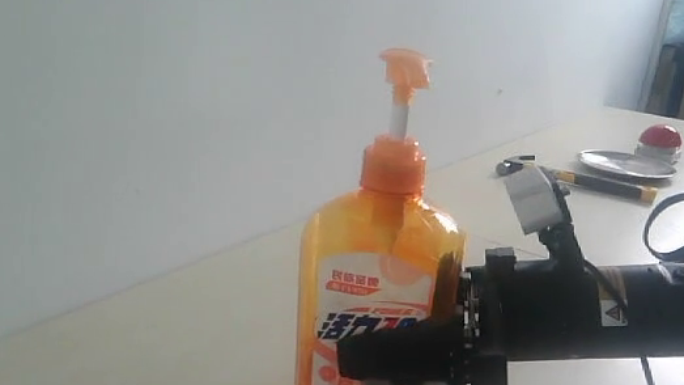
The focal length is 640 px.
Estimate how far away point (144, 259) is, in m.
0.667
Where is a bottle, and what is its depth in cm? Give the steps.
Pixel: (382, 254)
Edges: (302, 239), (463, 245)
Size in the image = √((463 − 302)² + (245 − 239)²) = 161 px
True size ≈ 8.9 cm
Depth = focal length × true size ÷ size in the image = 640 × 8.9 ÷ 161 = 35.4 cm
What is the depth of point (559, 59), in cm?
142.2
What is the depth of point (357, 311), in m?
0.357
